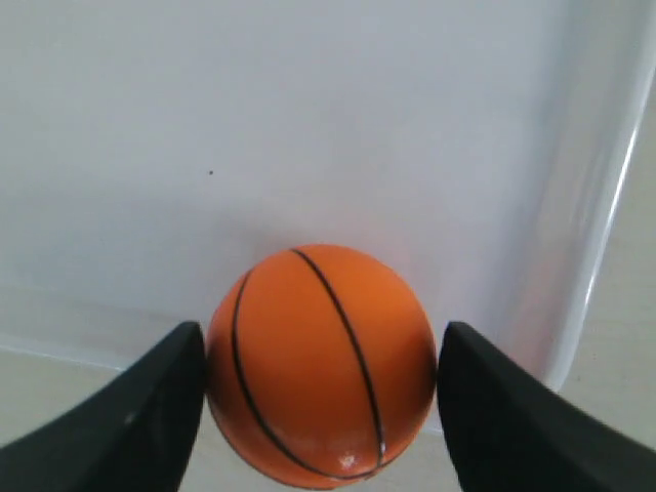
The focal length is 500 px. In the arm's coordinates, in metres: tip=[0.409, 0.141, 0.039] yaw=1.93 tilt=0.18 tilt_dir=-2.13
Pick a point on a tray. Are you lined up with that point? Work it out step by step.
Tray: pixel (186, 140)
Where the gripper would land: (324, 359)
Gap right in the picture ≈ -0.048 m
Gap up in the picture ≈ 0.049 m
Picture right, in the arm's axes = (cos(yaw), sin(yaw)) = (cos(1.93), sin(1.93)) = (-0.352, 0.936)
Picture up, in the arm's axes = (-sin(yaw), cos(yaw)) = (-0.936, -0.352)
Move = gap right × picture right + gap up × picture up = -0.048 × (-0.352, 0.936) + 0.049 × (-0.936, -0.352) = (-0.029, -0.062) m
New position = tip + move = (0.409, 0.141) + (-0.029, -0.062) = (0.380, 0.079) m
Length of the move = √((-0.029)² + (-0.062)²) = 0.068 m
Lined up (within 0.02 m)? 0.068 ≥ 0.02, so no
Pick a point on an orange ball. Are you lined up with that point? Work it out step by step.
Orange ball: pixel (322, 347)
Where the gripper would land: (324, 359)
Gap right in the picture ≈ 0.001 m
Gap up in the picture ≈ 0.010 m
Picture right, in the arm's axes = (cos(yaw), sin(yaw)) = (cos(1.93), sin(1.93)) = (-0.352, 0.936)
Picture up, in the arm's axes = (-sin(yaw), cos(yaw)) = (-0.936, -0.352)
Move = gap right × picture right + gap up × picture up = 0.001 × (-0.352, 0.936) + 0.010 × (-0.936, -0.352) = (-0.010, -0.003) m
New position = tip + move = (0.409, 0.141) + (-0.010, -0.003) = (0.399, 0.138) m
Length of the move = √((-0.010)² + (-0.003)²) = 0.010 m
Lined up (within 0.02 m)? 0.010 < 0.02, so yes
